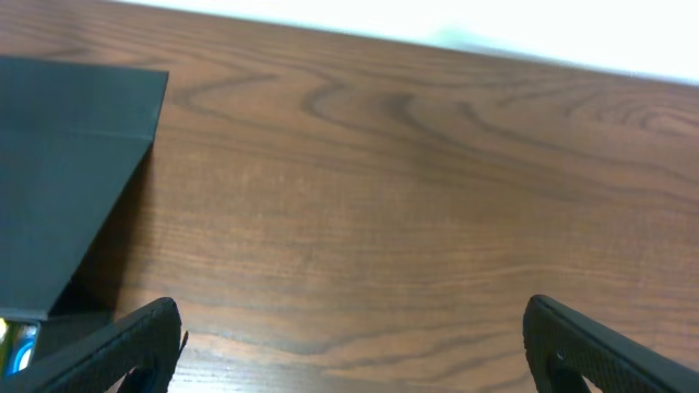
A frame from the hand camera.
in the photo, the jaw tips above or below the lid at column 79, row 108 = below
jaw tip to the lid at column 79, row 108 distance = 0.402 m
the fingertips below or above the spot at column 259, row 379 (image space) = above
